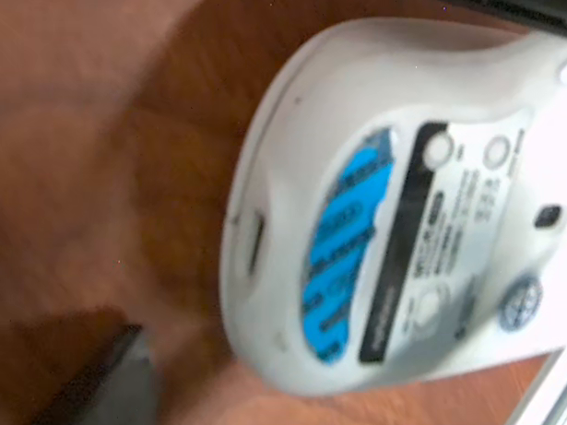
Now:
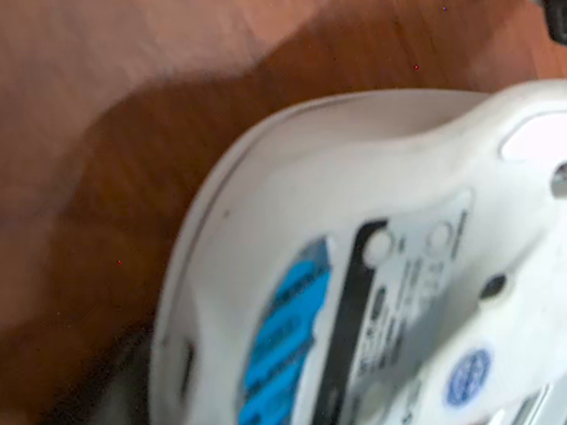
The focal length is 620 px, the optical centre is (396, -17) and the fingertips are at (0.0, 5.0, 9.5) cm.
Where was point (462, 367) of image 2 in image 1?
[515, 292]
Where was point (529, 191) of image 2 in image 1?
out of view
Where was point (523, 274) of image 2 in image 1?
out of view
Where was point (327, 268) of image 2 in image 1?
[390, 161]
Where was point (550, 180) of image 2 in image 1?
out of view
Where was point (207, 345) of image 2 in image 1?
[276, 218]
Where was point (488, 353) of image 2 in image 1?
[541, 283]
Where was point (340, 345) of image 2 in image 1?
[399, 241]
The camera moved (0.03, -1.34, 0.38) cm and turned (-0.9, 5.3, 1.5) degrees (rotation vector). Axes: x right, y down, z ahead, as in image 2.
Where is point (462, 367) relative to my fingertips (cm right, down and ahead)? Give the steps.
Same point in image 1: (515, 292)
Lens distortion: small
Corrected for the turn = (515, 292) rotated by (0.9, -5.3, -1.5) degrees = (463, 273)
Parallax in y = 273 - 367 = -94 px
Pixels from centre = 273 - (-17) = 290 px
Depth = (focal length * move down - pixels from centre * move ahead) / parallax = (620 * (-1.34) - 290 * 0.38) / (-94) = (-830.8 - 110.2) / (-94) = -941 / (-94) = 10.0 cm
Right of the camera: about 1.1 cm
Down from the camera: about 5.8 cm
Offset = (right, down, depth) - fingertips = (1.1, 5.8, 10.0) - (0.0, 5.0, 9.5) = (1.1, 0.8, 0.5) cm
Between the fingers? yes
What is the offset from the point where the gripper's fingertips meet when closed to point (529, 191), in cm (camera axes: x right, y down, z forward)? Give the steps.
Same point in image 1: out of view, so can't triangulate
Estimated depth: about 10.5 cm
Right of the camera: about 2.3 cm
Down from the camera: about 3.3 cm
Offset = (right, down, depth) - fingertips = (2.3, 3.3, 10.5) - (0.0, 5.0, 9.5) = (2.3, -1.7, 1.0) cm
Between the fingers? no
